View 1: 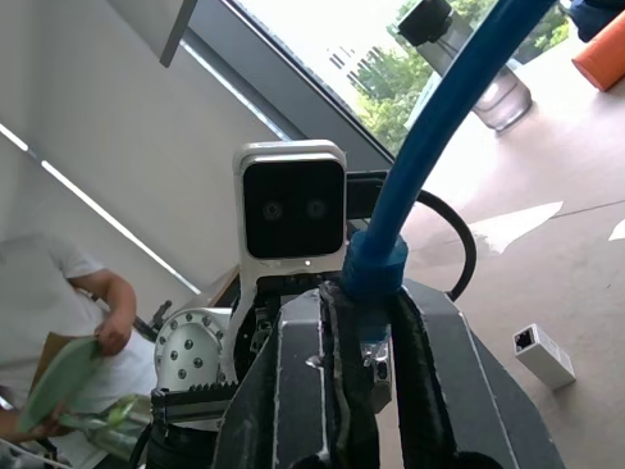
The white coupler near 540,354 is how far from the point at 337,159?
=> ~17.9 centimeters
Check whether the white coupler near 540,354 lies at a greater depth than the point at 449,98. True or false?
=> true
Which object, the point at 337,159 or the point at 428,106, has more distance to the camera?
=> the point at 337,159
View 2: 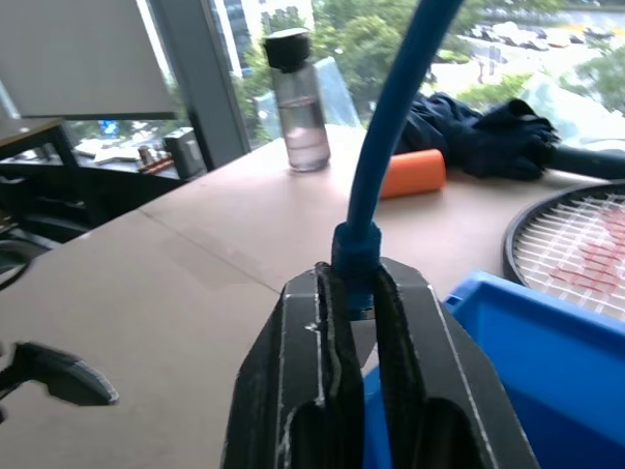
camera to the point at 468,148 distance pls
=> ~53.6 centimeters
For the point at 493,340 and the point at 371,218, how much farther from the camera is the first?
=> ~14.8 centimeters
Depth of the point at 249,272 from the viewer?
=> ~44.5 centimeters
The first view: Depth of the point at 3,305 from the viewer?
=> ~116.4 centimeters
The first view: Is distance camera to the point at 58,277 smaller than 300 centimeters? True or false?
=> true
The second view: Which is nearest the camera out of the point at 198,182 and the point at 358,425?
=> the point at 358,425
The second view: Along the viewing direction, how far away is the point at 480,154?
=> ~52.2 centimeters
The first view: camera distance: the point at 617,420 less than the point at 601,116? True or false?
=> true
